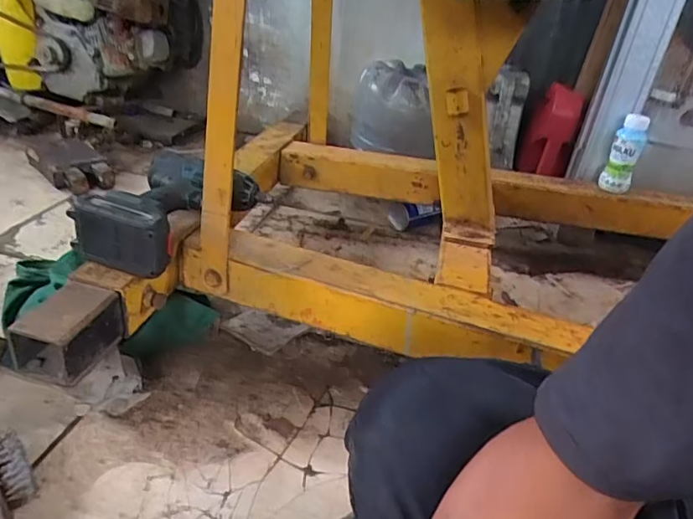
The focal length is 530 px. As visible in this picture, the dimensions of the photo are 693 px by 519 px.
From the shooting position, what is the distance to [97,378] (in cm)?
60.2

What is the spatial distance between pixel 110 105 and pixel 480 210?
0.961 meters

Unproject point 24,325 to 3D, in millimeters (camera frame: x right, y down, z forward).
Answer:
(-317, 65, 524)

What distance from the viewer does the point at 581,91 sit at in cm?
114.0

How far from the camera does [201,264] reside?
69.0cm

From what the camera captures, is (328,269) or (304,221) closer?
(328,269)

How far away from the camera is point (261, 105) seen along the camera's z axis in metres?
1.415

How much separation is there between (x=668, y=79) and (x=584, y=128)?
0.201 meters

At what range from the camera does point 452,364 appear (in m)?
0.437

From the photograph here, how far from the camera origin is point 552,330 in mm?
613

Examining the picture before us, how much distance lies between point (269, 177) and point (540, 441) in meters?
0.713

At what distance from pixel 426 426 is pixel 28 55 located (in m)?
1.274

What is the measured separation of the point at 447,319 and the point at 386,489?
263mm

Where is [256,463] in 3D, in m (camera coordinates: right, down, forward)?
(-0.104, 0.236, 0.616)

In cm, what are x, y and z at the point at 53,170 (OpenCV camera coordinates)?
(-59.7, -18.2, 108.3)

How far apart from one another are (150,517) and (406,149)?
944mm

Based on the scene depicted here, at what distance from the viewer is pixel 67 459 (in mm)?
589

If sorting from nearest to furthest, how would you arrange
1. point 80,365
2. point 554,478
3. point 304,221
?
point 554,478 → point 80,365 → point 304,221

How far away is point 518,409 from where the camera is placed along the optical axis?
398 mm

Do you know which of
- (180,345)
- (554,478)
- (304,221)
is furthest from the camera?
(304,221)

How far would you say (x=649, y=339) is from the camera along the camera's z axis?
26.7 cm

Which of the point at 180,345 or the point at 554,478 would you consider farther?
the point at 180,345

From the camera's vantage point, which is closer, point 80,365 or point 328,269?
point 80,365
